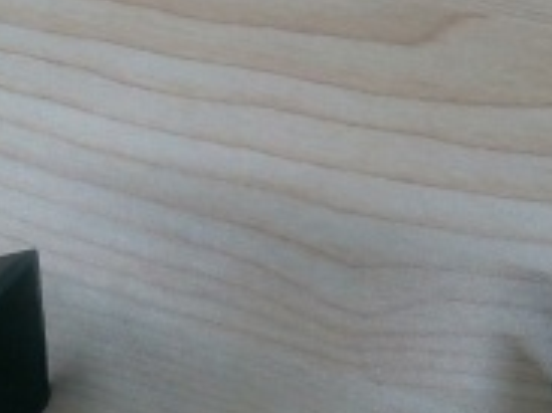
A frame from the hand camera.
Q: Determine whether the surface at (266, 272) or the surface at (28, 263) is closer to the camera.
A: surface at (28, 263)
Q: Depth to the surface at (405, 104), please. Use inches. Roughly is fine. Leave out the unit.
A: 5
Q: Is the surface at (535, 155) less than 7.7 in out from the lens? Write 1 for yes and 0 for no.
A: 1
Q: What's the depth to the surface at (333, 88)? Use inches. Roughly is fine. Leave out the unit.
A: 5
Q: Relative to the camera, is the surface at (67, 378) farther off than the surface at (251, 82)? Write 1 for yes and 0 for no.
A: 0
Q: What distance is there between the surface at (251, 82) and the surface at (535, 155)? Use inches. Roughly is fine. Leave out the unit.
A: 2
